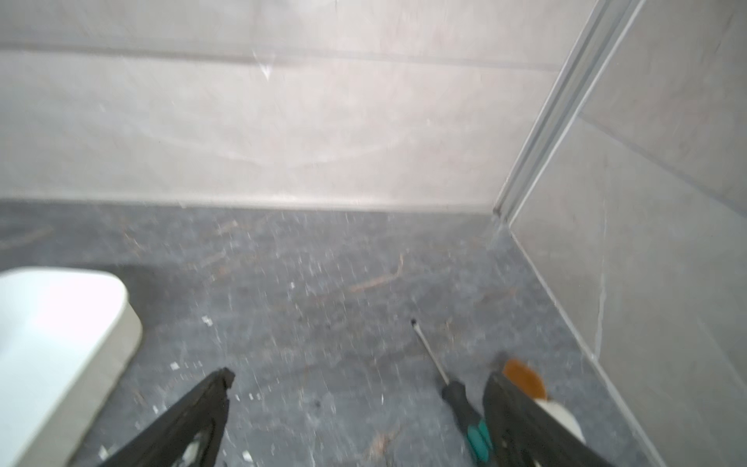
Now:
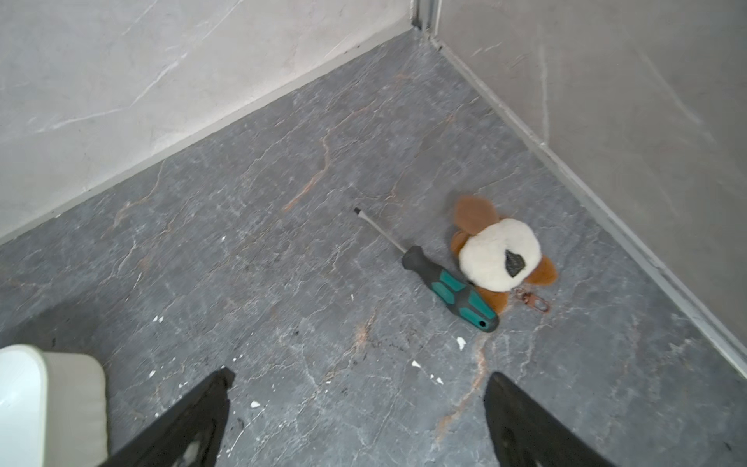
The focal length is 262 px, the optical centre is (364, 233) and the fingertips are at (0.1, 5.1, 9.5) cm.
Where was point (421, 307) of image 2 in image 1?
[447, 450]
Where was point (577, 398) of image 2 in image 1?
out of view
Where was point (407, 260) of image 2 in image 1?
[448, 391]
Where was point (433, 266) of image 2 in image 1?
[473, 412]
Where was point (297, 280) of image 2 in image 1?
[338, 355]
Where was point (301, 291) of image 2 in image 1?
[337, 366]
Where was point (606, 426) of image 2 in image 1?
out of view
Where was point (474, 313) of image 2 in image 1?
out of view
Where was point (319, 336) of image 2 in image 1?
[337, 421]
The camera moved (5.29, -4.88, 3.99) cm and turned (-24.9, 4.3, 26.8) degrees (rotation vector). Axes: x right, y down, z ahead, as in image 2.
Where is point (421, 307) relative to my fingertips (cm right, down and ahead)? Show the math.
Match in image 1: (447, 450)
Lens distortion: small, but non-square pixels can throw off triangulation
Depth ≈ 27.2 cm
Right of the camera ≈ 5.9 cm
Down from the camera ≈ 7.2 cm
Offset = (right, down, depth) − fingertips = (5.9, 7.2, 27.2) − (0.1, 5.1, 9.5) = (5.8, 2.1, 17.7) cm
Is that point where the fingertips would close? no
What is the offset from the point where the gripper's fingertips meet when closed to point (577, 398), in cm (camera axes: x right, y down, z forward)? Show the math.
Match in image 1: out of view, so can't triangulate
Depth ≈ 23.0 cm
Right of the camera ≈ 18.7 cm
Down from the camera ≈ 13.5 cm
Offset = (right, down, depth) − fingertips = (18.7, 13.5, 23.0) − (0.1, 5.1, 9.5) = (18.6, 8.4, 13.5) cm
Is that point where the fingertips would close? no
